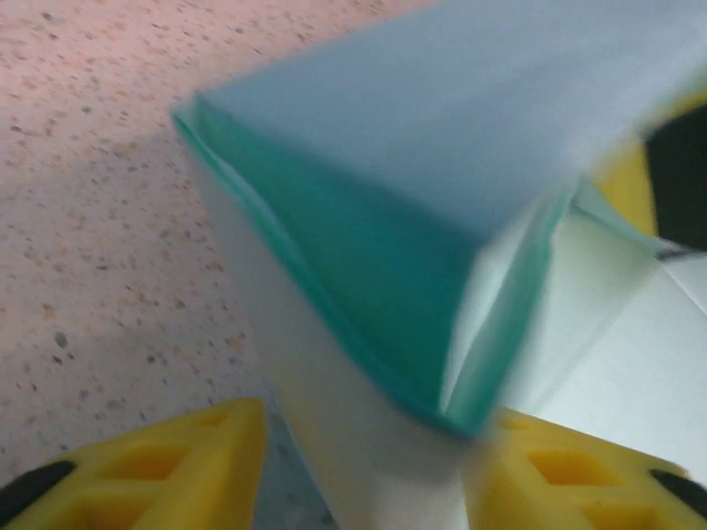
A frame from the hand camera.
1. In this picture, how far from the camera is the spot at pixel x=273, y=142? (Unit: metres) Format: JSON
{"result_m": 0.169}
2. Does the box @ x=442, y=200 lie beyond 0.2m of the camera? Format: JSON
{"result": false}
3. The spot at pixel x=208, y=349 nearer to the lens than the spot at pixel x=55, y=81? Format: JSON
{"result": true}
4. Is the spot at pixel x=270, y=486 less than 0.07m from the camera? Format: JSON
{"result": false}
5. What distance separates the spot at pixel x=313, y=504 from the camera? (Unit: metres) Format: JSON
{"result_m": 0.132}
6. I'm wondering how far the box @ x=442, y=200 is from the spot at pixel x=208, y=349. (Unit: metres) Format: JSON
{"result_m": 0.097}
